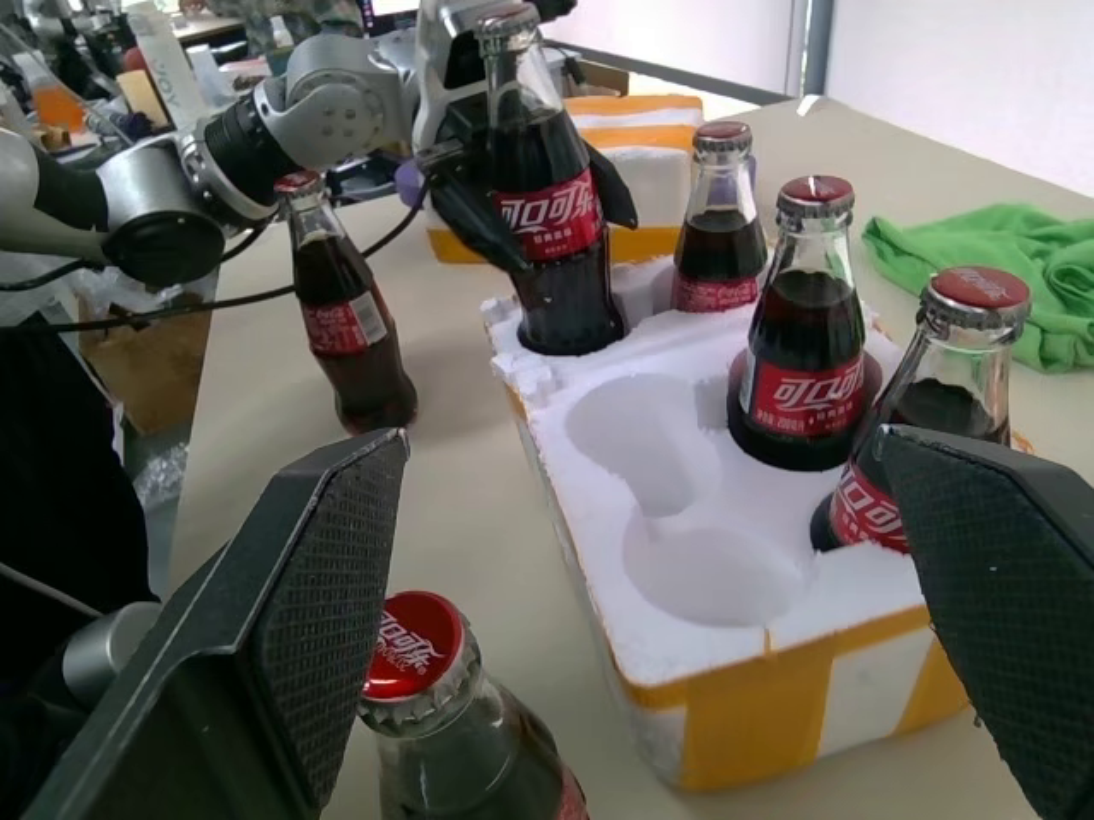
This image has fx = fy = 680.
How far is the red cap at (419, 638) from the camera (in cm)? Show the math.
True span ~ 2.2 cm
Opposite edges: (404, 697), (432, 593)
Apparent span = sqrt((432 - 404)**2 + (697 - 593)**2) = 108 px
Depth = focal length * true span / apparent span = 680 * 2.2 / 108 = 13.9 cm
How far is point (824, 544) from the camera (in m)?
0.26
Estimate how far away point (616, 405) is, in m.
0.33
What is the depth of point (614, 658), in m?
0.21
